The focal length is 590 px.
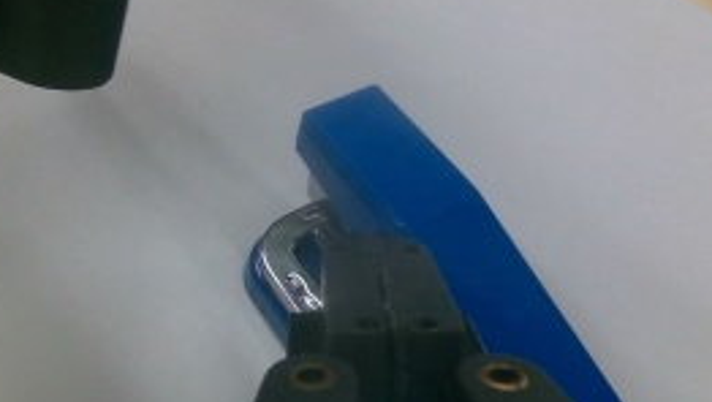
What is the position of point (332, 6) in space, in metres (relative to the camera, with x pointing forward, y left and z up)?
(0.275, 0.011, 0.088)

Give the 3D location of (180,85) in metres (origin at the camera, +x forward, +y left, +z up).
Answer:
(0.231, 0.069, 0.045)

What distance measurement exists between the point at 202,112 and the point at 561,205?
134mm

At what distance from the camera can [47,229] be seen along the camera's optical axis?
181mm

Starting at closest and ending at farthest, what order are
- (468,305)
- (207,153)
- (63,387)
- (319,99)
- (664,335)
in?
(468,305) < (63,387) < (664,335) < (207,153) < (319,99)

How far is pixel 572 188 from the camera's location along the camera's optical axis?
21.6cm

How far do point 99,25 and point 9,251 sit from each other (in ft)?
0.385

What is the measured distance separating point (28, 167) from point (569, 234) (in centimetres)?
18.5

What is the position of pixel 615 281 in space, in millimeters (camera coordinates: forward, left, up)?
(191, -82, -26)

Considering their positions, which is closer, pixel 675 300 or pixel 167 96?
pixel 675 300

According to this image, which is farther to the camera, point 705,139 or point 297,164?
point 705,139

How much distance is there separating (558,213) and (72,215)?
0.534 feet

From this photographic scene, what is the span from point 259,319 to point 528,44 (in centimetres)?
17.7

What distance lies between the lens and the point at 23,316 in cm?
16.1

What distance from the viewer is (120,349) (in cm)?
15.8

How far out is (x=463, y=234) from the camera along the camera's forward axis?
12.8 centimetres

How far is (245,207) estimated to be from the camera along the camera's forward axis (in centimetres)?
19.5

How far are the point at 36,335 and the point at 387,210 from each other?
107mm

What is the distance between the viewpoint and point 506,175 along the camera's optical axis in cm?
21.7

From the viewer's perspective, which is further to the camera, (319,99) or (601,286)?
(319,99)

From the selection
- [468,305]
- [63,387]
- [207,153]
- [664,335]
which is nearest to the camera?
[468,305]

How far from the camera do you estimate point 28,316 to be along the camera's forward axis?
0.529ft

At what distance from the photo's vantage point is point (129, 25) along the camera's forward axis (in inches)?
9.94
